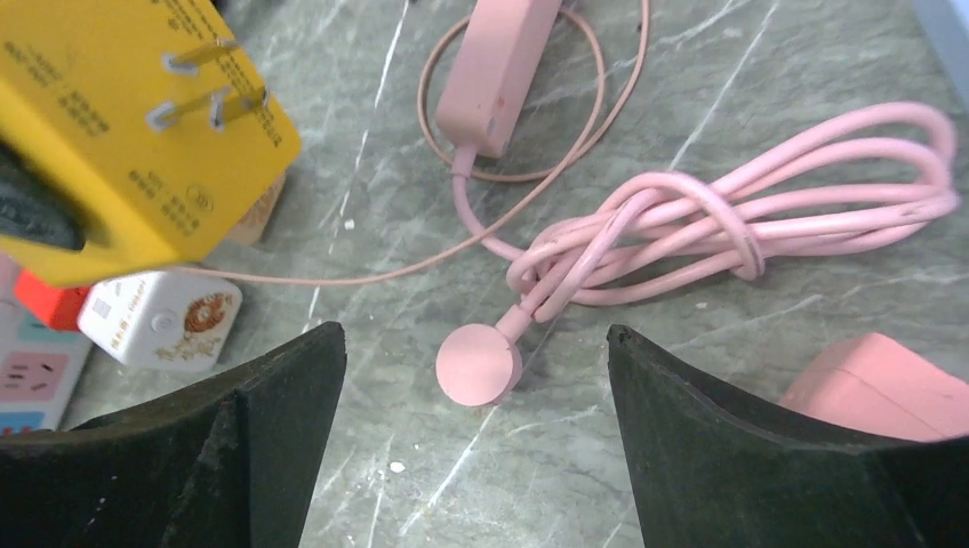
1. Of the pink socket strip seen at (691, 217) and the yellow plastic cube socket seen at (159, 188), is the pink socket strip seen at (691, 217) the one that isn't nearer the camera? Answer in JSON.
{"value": "yes"}
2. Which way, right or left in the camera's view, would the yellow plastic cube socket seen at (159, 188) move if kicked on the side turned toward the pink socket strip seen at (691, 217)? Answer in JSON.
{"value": "left"}
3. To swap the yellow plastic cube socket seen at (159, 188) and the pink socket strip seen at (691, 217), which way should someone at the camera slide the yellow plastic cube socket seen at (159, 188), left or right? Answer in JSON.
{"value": "right"}
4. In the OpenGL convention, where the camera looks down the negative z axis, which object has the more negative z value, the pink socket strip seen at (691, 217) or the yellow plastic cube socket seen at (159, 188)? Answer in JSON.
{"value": "the pink socket strip"}
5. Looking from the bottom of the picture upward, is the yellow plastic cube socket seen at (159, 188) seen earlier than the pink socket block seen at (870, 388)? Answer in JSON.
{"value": "no"}
